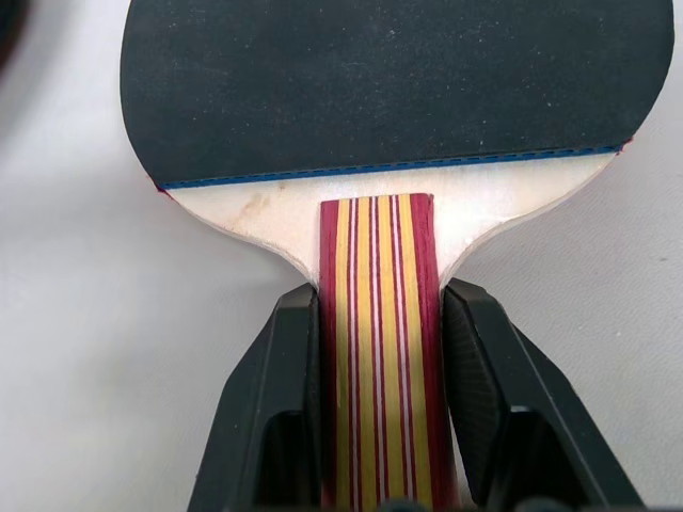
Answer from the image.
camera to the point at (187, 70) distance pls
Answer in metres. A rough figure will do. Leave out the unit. 0.12
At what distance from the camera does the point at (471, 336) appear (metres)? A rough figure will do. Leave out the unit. 0.07
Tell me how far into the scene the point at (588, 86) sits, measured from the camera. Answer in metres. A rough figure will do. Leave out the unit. 0.10
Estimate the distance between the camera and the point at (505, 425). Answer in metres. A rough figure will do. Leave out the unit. 0.06
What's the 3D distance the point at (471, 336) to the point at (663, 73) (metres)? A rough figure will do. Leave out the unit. 0.08
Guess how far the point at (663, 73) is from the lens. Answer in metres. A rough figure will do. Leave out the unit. 0.10
